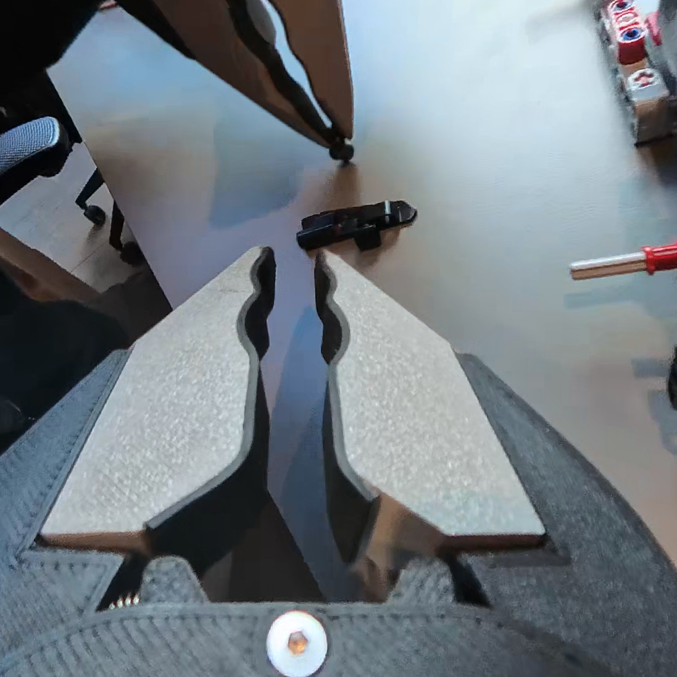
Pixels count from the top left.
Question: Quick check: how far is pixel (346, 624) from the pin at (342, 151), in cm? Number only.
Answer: 18.8

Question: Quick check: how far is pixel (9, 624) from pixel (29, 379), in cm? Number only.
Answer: 22.2

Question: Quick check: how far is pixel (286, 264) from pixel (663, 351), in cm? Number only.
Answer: 12.7

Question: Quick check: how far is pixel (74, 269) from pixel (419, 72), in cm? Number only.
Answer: 160.9

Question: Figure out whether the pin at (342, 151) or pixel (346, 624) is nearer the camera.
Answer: pixel (346, 624)

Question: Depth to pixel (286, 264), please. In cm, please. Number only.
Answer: 19.9

